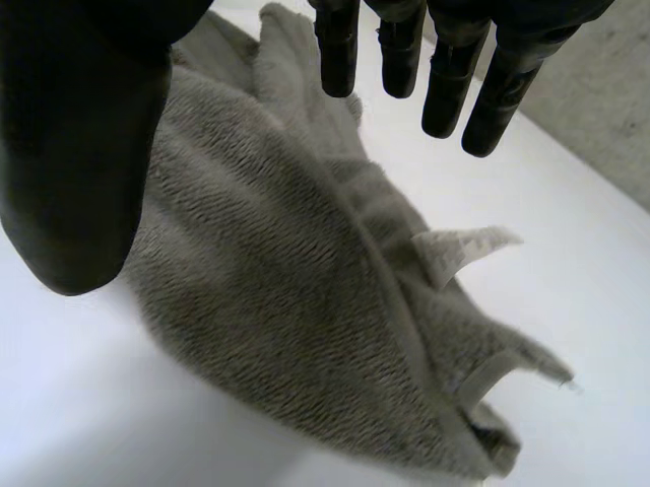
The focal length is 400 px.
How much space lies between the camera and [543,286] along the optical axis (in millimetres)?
424

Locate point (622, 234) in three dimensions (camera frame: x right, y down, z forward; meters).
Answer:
(0.402, -0.007, 0.529)

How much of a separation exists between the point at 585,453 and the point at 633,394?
0.294 ft

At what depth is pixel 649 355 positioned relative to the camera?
0.410 metres

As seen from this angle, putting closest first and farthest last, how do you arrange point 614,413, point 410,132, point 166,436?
point 166,436 → point 614,413 → point 410,132

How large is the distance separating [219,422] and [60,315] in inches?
4.79

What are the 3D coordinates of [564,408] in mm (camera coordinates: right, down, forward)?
(218, 151, 356)

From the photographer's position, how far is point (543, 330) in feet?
1.292

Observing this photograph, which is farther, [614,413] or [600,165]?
[600,165]

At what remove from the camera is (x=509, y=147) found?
574mm

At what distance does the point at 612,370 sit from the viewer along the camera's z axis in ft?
1.274

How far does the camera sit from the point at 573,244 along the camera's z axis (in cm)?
48.2

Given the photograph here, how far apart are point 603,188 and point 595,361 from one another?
12.73 inches

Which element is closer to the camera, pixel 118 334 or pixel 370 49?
pixel 118 334

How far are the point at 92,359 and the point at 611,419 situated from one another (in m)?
0.431

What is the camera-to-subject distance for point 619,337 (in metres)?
0.413

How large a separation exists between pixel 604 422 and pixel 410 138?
1.175ft

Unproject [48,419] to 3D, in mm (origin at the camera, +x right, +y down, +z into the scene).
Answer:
(-152, 100, 220)

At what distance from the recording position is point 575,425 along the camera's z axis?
35.0cm

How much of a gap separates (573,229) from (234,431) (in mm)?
468

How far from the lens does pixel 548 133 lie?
0.656 m

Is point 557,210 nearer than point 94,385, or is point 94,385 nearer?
point 94,385

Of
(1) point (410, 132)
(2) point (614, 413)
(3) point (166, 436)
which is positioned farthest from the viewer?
(1) point (410, 132)
